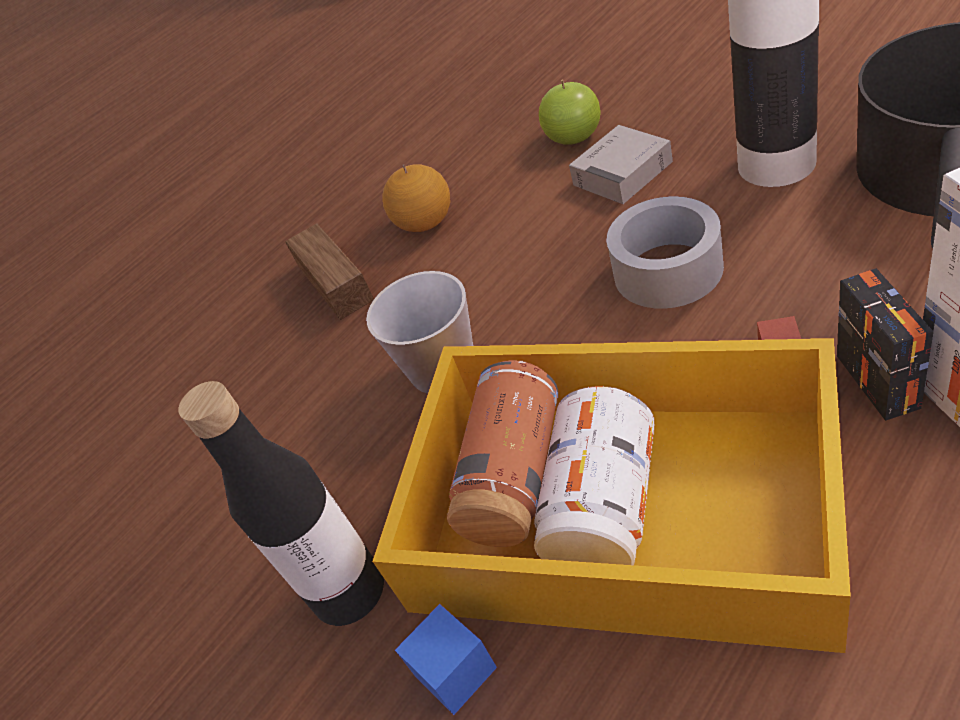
Give me the range from the camera to pixel <25, 181>. In centimetres, please. Format: JSON
=> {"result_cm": 132.7}
Give me the direct distance from pixel <25, 181> to the cube at <446, 658>. In centimetres, please. Format: JSON
=> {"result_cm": 113.7}
Depth estimate for pixel <645, 411>, please. In centimetres, please. Format: JSON
=> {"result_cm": 62.9}
How far into the scene is the cup at <418, 318>, counting from the camera, in centimetres? Format: JSON
=> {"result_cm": 79.7}
What's the distance from my viewpoint to the bottle at <285, 510>, in centimetres? Format: JSON
=> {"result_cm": 54.2}
Tell me the distance between the camera and the jar at <595, 478>. In centimetres, please. Format: JSON
=> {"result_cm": 57.7}
